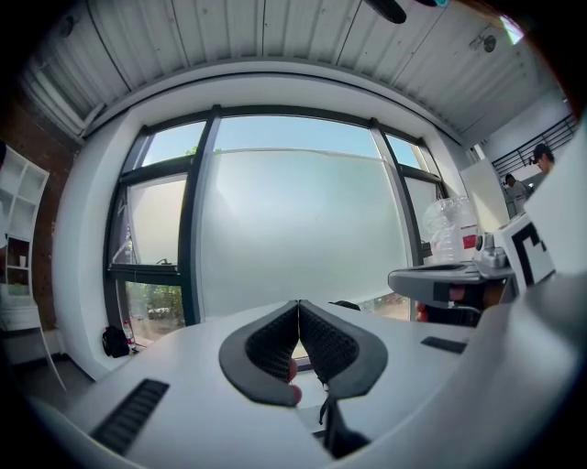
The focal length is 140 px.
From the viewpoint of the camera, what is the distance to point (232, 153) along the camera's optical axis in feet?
3.14

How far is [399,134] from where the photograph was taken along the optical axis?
1.31 meters

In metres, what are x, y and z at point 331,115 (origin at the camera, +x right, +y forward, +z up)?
(0.388, 1.163, 1.228)

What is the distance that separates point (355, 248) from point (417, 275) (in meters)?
0.89

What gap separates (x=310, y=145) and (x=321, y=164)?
8.70 inches

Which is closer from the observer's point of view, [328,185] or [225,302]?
[225,302]

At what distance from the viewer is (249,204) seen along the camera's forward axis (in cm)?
89.7

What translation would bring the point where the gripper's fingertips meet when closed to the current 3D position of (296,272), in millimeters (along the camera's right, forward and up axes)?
(7, 745, -197)

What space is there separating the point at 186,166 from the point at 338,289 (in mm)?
1397

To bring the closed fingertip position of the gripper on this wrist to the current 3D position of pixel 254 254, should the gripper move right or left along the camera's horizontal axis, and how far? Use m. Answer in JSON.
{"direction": "left", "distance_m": 0.257}

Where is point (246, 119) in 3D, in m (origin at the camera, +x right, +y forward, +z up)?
(-0.455, 1.054, 1.078)

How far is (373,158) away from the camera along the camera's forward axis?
1145mm

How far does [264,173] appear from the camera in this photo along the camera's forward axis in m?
0.96

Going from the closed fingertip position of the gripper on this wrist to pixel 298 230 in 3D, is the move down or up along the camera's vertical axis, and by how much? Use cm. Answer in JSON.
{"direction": "up", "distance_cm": 7.1}

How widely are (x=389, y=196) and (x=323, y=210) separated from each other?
684mm

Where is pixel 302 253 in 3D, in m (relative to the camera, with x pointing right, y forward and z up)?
(0.051, 0.883, -0.131)

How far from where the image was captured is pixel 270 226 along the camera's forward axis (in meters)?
0.89

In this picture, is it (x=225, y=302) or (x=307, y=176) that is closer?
(x=225, y=302)

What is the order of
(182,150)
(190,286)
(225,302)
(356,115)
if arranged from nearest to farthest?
(190,286)
(225,302)
(182,150)
(356,115)

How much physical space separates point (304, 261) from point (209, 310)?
27.29 inches

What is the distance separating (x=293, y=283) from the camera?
838 mm

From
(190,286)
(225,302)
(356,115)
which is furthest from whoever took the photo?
(356,115)

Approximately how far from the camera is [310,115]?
1127mm

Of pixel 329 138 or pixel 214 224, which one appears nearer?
pixel 214 224

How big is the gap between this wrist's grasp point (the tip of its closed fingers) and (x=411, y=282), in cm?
11.0

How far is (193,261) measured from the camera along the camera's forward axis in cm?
71.0

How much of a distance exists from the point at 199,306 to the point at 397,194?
1.75 metres
